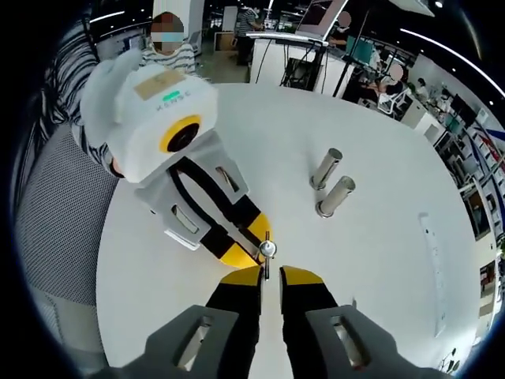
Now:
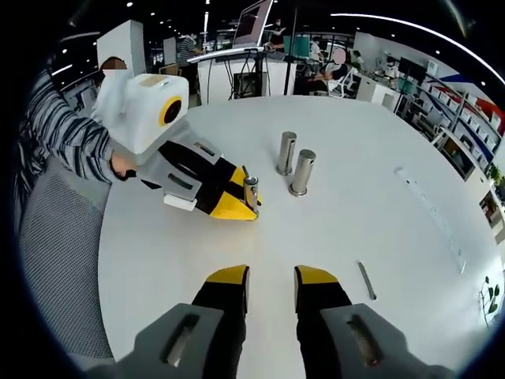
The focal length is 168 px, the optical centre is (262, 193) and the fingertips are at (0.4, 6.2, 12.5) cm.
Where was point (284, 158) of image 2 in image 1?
[322, 173]
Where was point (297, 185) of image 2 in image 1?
[325, 207]
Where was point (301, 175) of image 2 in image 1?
[333, 199]
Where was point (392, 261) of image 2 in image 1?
[382, 305]
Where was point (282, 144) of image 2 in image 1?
[325, 159]
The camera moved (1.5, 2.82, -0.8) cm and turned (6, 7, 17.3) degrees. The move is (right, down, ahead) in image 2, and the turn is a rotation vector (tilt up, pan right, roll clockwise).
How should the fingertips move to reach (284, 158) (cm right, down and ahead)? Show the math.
In image 1: (322, 173)
Lens distortion: small
Without the rotation = (322, 173) rotated by (-6, -7, -17.3) degrees = (294, 178)
Parallax in y = 178 - 158 = 20 px
Pixels from centre = 178 - 193 = -15 px
Depth = (focal length · move down - pixels from centre · move ahead) / parallax = (168 · 2.82 - (-15) · (-0.8)) / 20 = (473.76 - 12) / 20 = 461.76 / 20 = 23.1 cm
Right of the camera = (x - centre x) · depth / focal length = (284 - 262) · 23.1 / 168 = 3.0 cm
Down from the camera = (y - centre y) · depth / focal length = (158 - 193) · 23.1 / 168 = -4.8 cm
From the fingertips = (right, down, depth) - fingertips = (3.0, -4.8, 23.1) - (0.4, 6.2, 12.5) = (2.6, -11.0, 10.6) cm
Between the fingers? no
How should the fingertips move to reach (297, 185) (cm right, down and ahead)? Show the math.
In image 1: (325, 207)
Lens distortion: small
Without the rotation = (325, 207) rotated by (-6, -7, -17.3) degrees = (307, 208)
Parallax in y = 208 - 185 = 23 px
Pixels from centre = 208 - 193 = 15 px
Depth = (focal length · move down - pixels from centre · move ahead) / parallax = (168 · 2.82 - 15 · (-0.8)) / 23 = (473.76 - (-12)) / 23 = 485.76 / 23 = 21.1 cm
Right of the camera = (x - centre x) · depth / focal length = (297 - 262) · 21.1 / 168 = 4.4 cm
Down from the camera = (y - centre y) · depth / focal length = (185 - 193) · 21.1 / 168 = -1.0 cm
From the fingertips = (right, down, depth) - fingertips = (4.4, -1.0, 21.1) - (0.4, 6.2, 12.5) = (4.0, -7.2, 8.6) cm
Between the fingers? no
